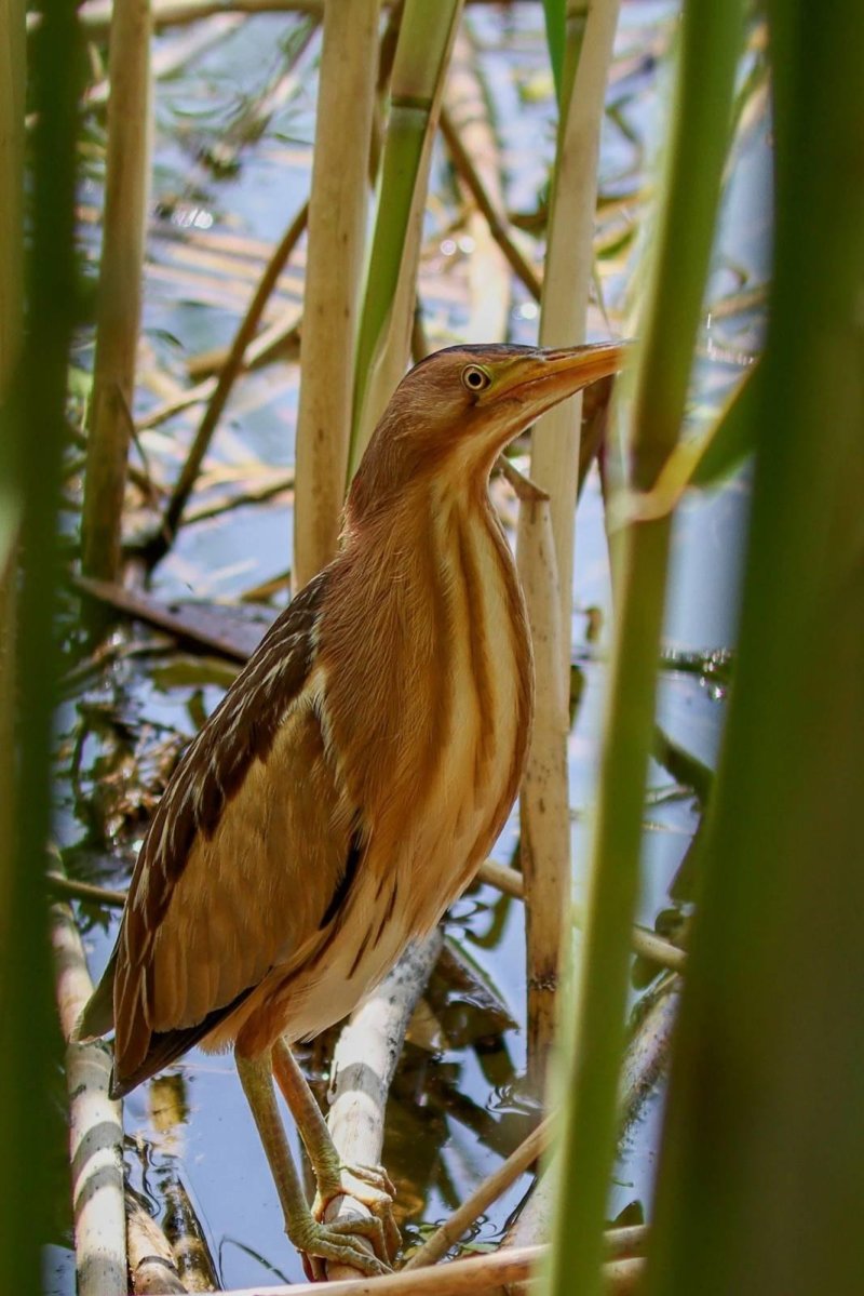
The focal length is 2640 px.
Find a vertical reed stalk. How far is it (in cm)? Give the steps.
Location: (544, 792)
Endpoints: (539, 1093), (544, 496)
Span in the image = √((544 - 539)² + (1093 - 496)²) = 597 px
Real span ≈ 17.7 cm
Depth = focal length × real span / span in the image = 2640 × 17.7 / 597 = 78.3 cm
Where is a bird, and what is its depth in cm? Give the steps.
Location: (343, 776)
Endpoints: (285, 1224), (505, 349)
Span in the image = √((505 - 285)² + (1224 - 349)²) = 902 px
Real span ≈ 23.7 cm
Depth = focal length × real span / span in the image = 2640 × 23.7 / 902 = 69.4 cm
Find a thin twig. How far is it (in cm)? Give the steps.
Location: (225, 388)
Endpoints: (151, 564), (305, 203)
Span in the image = √((305 - 151)² + (564 - 203)²) = 392 px
Real span ≈ 15.5 cm
Depth = focal length × real span / span in the image = 2640 × 15.5 / 392 = 104.4 cm
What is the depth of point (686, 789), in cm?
95.3
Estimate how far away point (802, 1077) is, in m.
0.379
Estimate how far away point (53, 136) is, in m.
0.375
